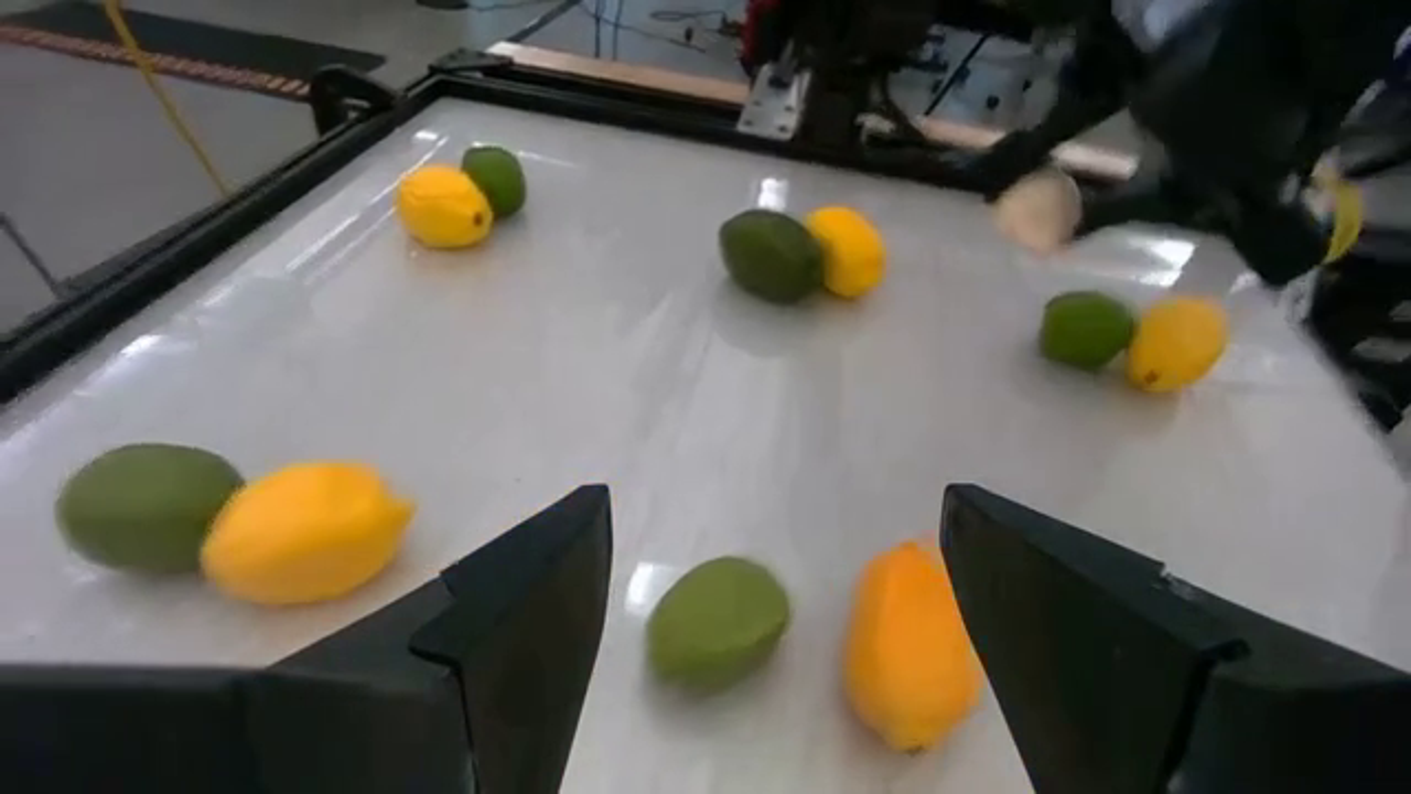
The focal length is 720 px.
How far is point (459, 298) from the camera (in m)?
0.436
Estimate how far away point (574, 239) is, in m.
0.500
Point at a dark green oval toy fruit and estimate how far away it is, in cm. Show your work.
Pixel: (772, 252)
Endpoints: (724, 256), (823, 256)
Apparent size = 823 - 724 = 99 px
Real size ~ 6.3 cm
Distance from the camera = focal length * real size / apparent size = 720 * 6.3 / 99 = 45.8 cm
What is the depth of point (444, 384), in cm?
37.9
